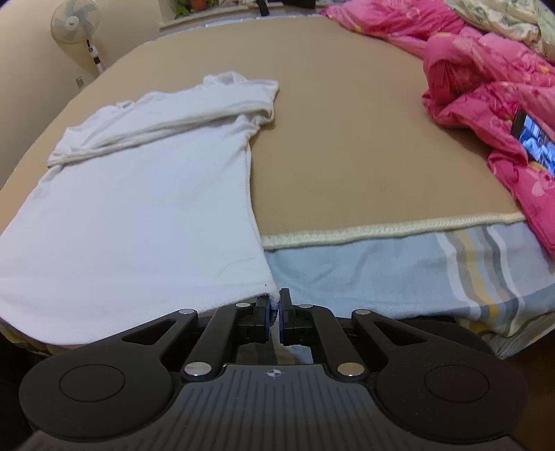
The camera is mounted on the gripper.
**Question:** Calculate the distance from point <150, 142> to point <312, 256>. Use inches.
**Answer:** 13 in.

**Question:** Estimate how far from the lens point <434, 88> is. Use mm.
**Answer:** 357 mm.

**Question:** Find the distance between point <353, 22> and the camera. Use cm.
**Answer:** 82 cm.

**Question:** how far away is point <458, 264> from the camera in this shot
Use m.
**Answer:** 0.23 m.

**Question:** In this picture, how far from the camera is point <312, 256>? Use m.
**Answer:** 0.26 m.

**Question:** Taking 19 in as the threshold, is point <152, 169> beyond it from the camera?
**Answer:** No.

